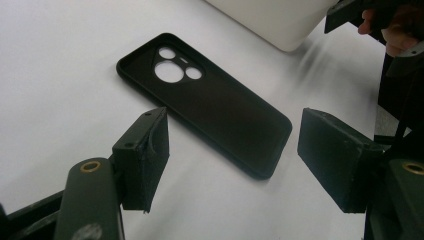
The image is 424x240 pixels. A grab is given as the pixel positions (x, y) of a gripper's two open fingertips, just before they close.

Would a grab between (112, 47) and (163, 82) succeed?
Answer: Yes

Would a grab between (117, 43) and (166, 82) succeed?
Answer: Yes

